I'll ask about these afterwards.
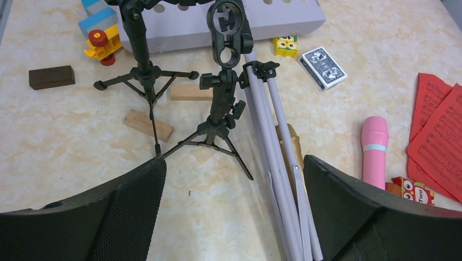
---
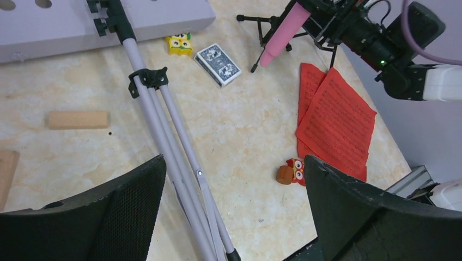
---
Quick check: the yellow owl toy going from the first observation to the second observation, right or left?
Left

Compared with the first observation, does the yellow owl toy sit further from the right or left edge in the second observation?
Right

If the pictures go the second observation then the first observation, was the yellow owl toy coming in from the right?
No

